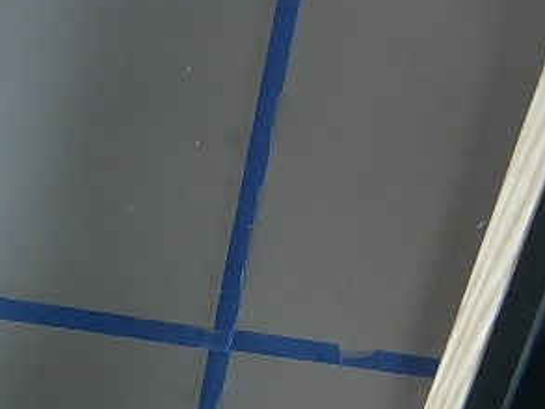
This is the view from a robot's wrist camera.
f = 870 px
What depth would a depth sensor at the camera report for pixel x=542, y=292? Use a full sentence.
The range from the camera to pixel x=542, y=292 is 12.5 centimeters.
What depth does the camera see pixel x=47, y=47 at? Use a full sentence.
As far as I can tell, pixel x=47, y=47 is 35.5 centimeters from the camera.
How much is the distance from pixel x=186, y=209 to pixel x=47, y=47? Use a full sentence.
The Euclidean distance from pixel x=186, y=209 to pixel x=47, y=47 measures 9.1 centimeters.
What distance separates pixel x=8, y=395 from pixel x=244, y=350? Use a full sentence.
The 3D distance between pixel x=8, y=395 and pixel x=244, y=350 comes to 10.8 centimeters.
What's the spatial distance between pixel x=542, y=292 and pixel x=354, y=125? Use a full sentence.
Going straight from pixel x=542, y=292 to pixel x=354, y=125 covers 26.3 centimeters.
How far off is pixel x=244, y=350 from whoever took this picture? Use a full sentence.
The camera depth at pixel x=244, y=350 is 39.8 centimeters.
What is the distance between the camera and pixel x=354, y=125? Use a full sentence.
Pixel x=354, y=125 lies at roughly 38.4 centimeters from the camera.
